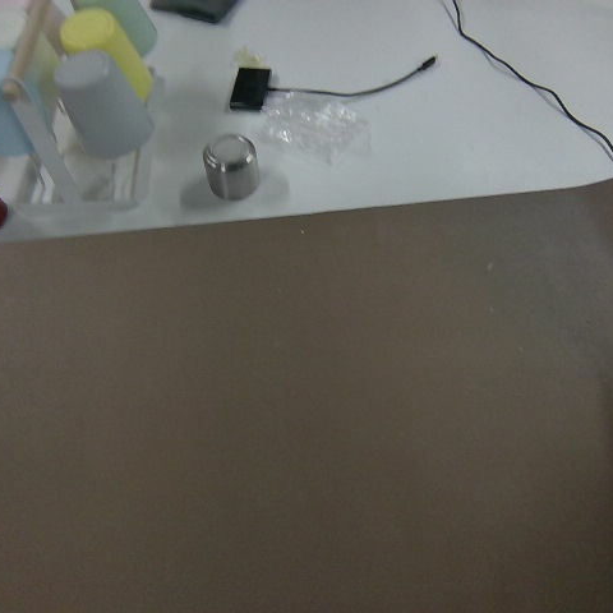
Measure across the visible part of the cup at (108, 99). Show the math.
Real size ≈ 6.6 cm
Edges: (70, 118), (131, 88)
Size in the image = √((131 - 70)² + (118 - 88)²) = 68 px
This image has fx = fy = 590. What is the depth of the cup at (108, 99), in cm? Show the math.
Distance = focal length · real size / size in the image = 590 · 6.6 / 68 = 57.3 cm
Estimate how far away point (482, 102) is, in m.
0.73
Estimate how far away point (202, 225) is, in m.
0.56
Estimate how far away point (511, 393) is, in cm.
45.4
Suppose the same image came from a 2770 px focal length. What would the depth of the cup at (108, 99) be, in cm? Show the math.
Distance = focal length · real size / size in the image = 2770 · 6.6 / 68 = 268.9 cm
